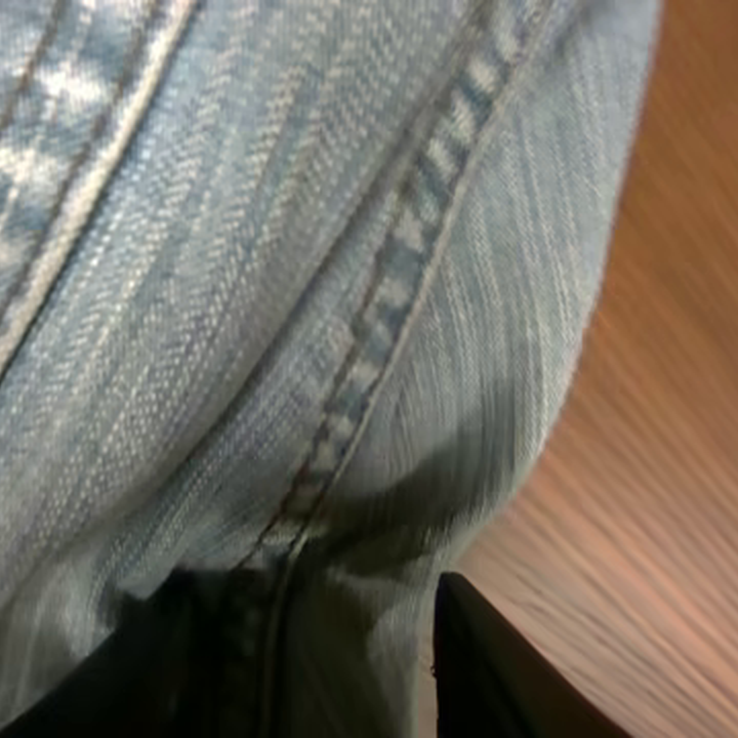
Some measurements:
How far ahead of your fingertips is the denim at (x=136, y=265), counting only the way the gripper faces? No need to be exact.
2 cm
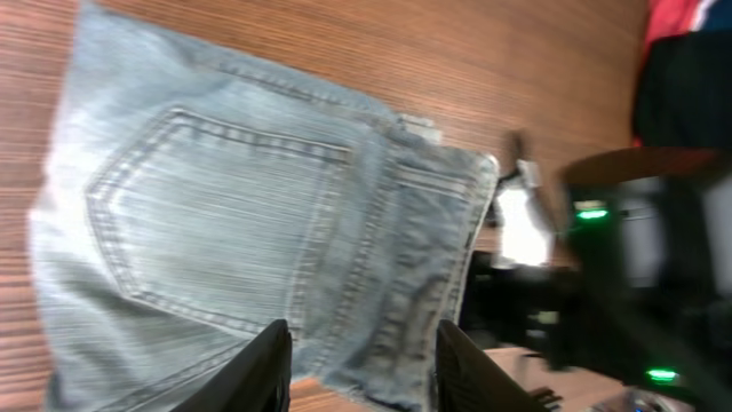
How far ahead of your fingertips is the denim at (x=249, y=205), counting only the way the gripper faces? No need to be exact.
17 cm
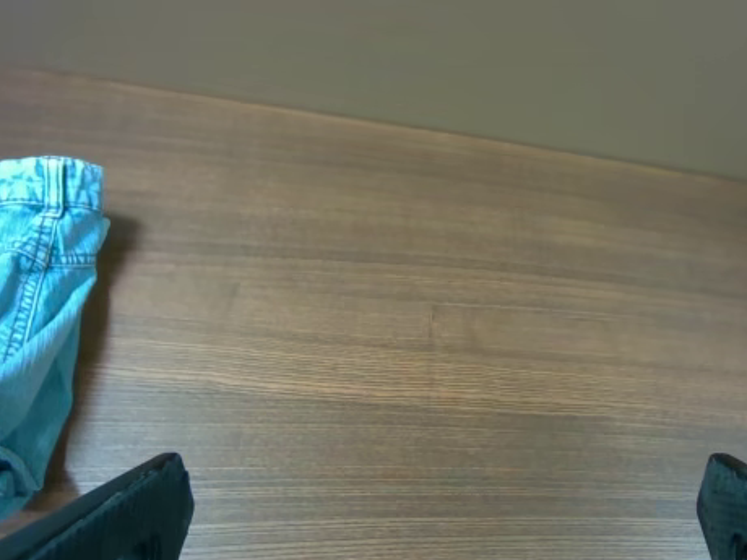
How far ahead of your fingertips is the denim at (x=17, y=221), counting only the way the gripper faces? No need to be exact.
28 cm
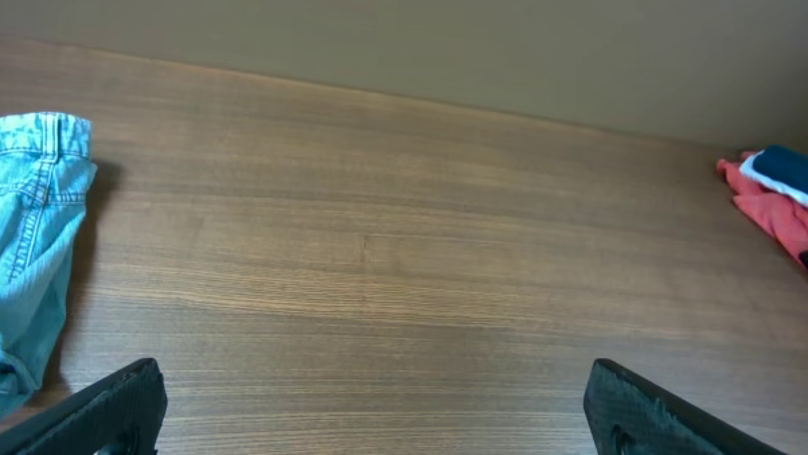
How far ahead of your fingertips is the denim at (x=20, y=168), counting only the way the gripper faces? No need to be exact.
28 cm
